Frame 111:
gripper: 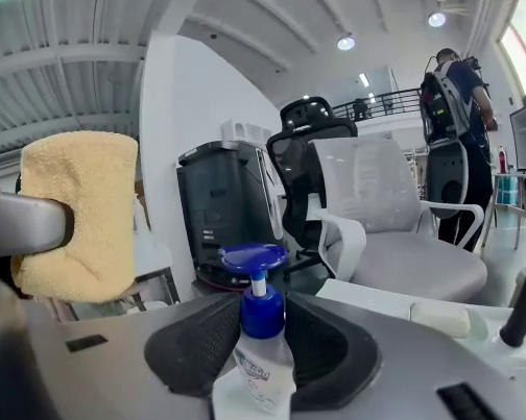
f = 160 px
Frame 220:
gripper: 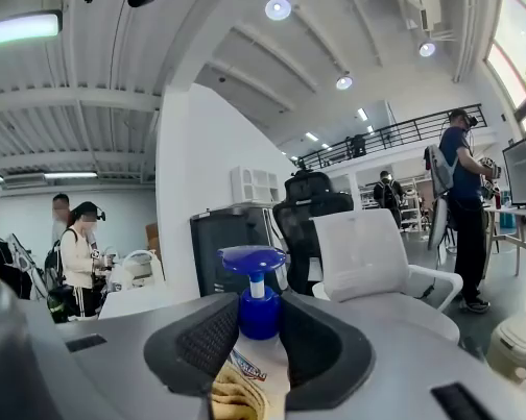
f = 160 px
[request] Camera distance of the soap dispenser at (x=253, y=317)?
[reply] Looks like 0.087 m.
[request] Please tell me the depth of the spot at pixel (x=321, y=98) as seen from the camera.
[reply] That's 5.168 m.
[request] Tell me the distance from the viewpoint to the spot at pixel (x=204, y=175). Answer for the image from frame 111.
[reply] That's 1.014 m.
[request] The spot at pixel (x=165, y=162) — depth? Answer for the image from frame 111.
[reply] Roughly 1.056 m.
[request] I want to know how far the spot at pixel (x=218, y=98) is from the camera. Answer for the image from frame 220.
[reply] Roughly 2.689 m.
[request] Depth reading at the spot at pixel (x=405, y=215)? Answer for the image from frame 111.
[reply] 0.571 m from the camera.
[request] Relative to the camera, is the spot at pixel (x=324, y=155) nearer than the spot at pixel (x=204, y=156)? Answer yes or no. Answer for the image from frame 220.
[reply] No
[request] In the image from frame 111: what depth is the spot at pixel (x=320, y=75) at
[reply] 4.607 m from the camera.
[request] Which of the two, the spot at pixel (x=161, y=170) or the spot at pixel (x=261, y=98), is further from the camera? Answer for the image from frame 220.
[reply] My answer is the spot at pixel (x=261, y=98).
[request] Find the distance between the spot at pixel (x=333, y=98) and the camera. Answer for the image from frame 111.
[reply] About 5.249 m.
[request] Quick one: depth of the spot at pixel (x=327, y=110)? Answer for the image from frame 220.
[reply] 5.173 m, roughly.
